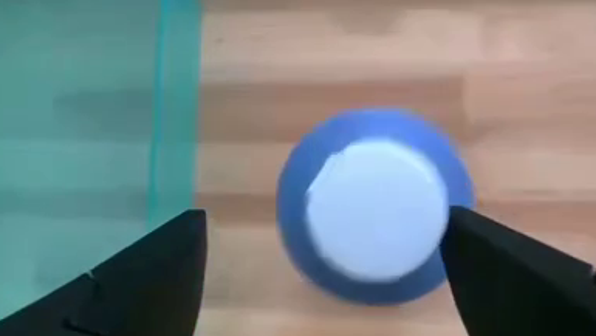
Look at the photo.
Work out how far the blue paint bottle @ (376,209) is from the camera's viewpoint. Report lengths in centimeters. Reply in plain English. The distance from the camera to the blue paint bottle @ (376,209) is 9.8 centimetres.
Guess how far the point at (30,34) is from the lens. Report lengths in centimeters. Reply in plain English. The range from the camera to the point at (30,34) is 28.3 centimetres.
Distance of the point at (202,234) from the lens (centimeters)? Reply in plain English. The point at (202,234) is at a depth of 9.9 centimetres.
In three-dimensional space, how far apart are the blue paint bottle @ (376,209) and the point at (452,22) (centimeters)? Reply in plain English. distance from the blue paint bottle @ (376,209) to the point at (452,22) is roughly 18.6 centimetres
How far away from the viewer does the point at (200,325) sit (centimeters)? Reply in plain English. From the lens, the point at (200,325) is about 26.5 centimetres away.
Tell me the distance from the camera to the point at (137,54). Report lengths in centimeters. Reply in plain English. The depth at the point at (137,54) is 27.4 centimetres.
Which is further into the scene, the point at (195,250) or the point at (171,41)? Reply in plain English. Of the point at (195,250) and the point at (171,41), the one sitting further away is the point at (171,41).
